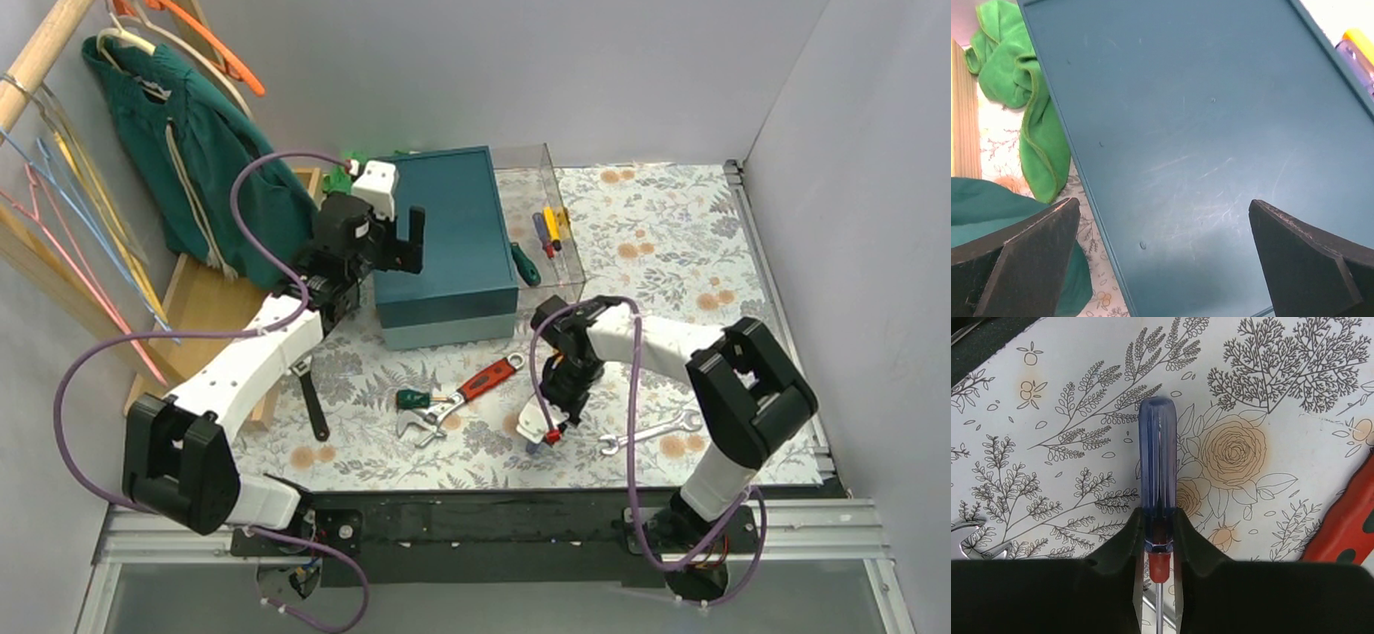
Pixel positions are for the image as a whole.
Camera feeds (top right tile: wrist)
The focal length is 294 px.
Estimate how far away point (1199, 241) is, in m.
0.20
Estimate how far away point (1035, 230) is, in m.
0.10
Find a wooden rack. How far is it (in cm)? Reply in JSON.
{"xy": [956, 108], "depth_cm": 35.4}
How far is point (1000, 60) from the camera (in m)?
0.38
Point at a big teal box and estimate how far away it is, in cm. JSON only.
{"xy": [1217, 138], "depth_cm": 21.9}
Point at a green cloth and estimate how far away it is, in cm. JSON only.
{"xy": [1027, 108], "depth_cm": 35.0}
